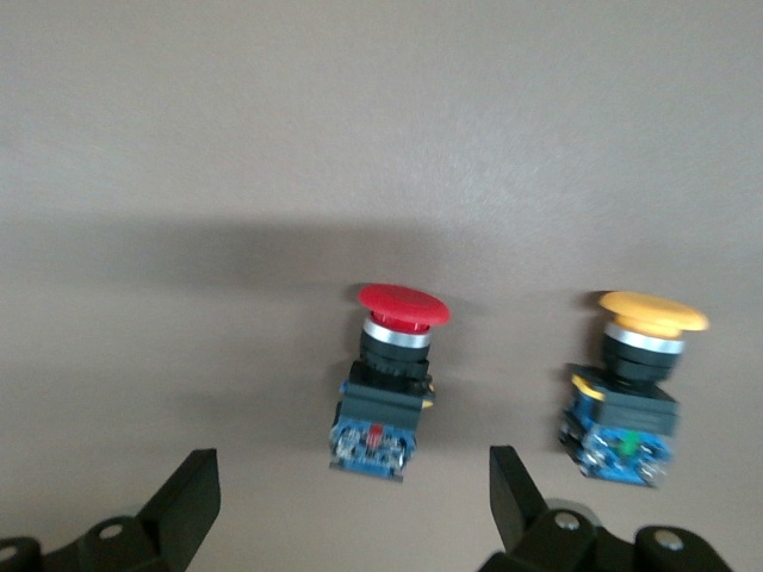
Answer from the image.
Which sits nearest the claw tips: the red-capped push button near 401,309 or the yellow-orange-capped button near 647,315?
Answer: the red-capped push button
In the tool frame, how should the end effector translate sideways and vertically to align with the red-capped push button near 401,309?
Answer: 1.8 cm right, 4.9 cm up
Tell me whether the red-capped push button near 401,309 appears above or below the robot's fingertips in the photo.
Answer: above
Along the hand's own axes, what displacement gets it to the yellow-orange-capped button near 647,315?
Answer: 11.5 cm right, 4.7 cm up, 2.1 cm forward
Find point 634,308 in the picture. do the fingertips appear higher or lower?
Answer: lower
